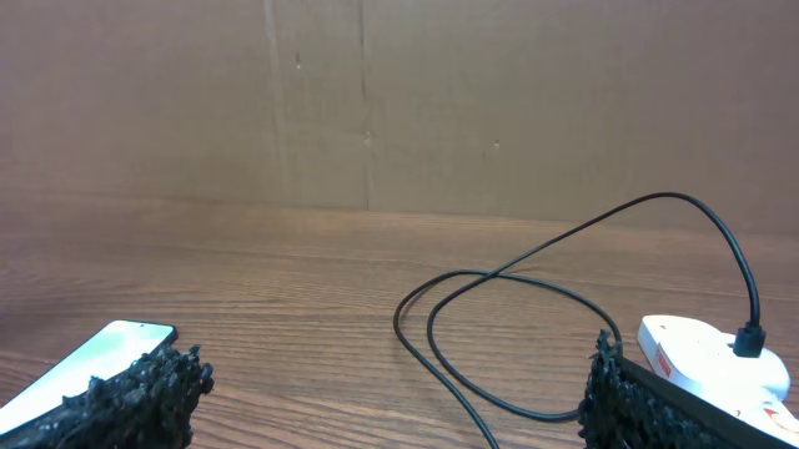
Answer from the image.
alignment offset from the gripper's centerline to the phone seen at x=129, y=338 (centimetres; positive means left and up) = 25.0, -18.3
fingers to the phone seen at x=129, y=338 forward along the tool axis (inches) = 8.7
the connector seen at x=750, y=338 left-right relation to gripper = right
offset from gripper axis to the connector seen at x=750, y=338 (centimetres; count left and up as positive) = -23.2, -10.7
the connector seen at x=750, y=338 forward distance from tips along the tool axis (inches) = 5.4
